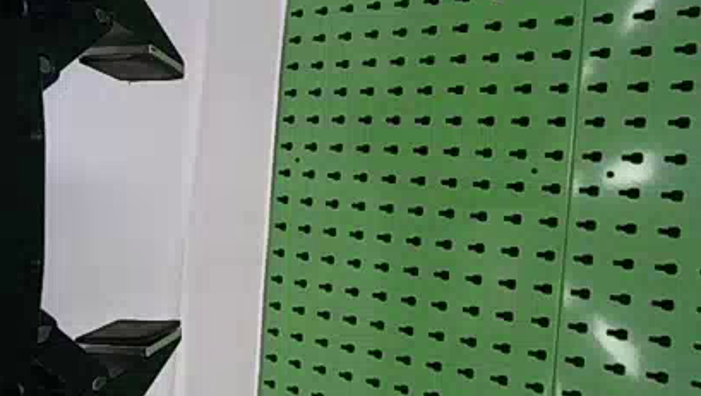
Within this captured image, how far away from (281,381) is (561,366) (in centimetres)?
47.5

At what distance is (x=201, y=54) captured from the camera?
1.682 feet

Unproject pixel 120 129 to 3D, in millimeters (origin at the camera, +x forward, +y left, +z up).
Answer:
(406, 252, 75)

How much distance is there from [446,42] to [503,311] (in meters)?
0.439

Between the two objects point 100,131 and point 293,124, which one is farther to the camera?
point 293,124

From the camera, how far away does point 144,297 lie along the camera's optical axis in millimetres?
454

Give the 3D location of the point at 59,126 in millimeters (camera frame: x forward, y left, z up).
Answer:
(347, 273, 67)

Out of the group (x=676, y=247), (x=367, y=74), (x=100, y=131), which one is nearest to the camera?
(x=100, y=131)

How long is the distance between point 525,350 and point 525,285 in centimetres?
9.9

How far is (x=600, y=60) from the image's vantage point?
0.529 metres

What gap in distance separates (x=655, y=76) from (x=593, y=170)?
15.1 centimetres

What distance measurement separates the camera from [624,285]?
0.512 metres

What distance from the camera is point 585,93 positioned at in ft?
1.755

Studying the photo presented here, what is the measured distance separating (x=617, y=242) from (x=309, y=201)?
0.490 meters

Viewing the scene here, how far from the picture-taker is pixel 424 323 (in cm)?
60.5

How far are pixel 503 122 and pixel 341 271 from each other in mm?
363

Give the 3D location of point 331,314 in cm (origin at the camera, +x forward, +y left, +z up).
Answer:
(65.9, 3.3, -20.8)

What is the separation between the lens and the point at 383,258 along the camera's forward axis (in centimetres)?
63.1

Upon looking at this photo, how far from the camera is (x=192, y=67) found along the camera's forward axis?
0.501m

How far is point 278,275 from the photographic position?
697 mm

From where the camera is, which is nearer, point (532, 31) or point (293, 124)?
point (532, 31)

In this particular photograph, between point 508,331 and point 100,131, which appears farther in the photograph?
point 508,331

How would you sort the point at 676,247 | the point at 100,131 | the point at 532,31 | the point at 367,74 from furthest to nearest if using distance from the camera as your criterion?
the point at 367,74 → the point at 532,31 → the point at 676,247 → the point at 100,131
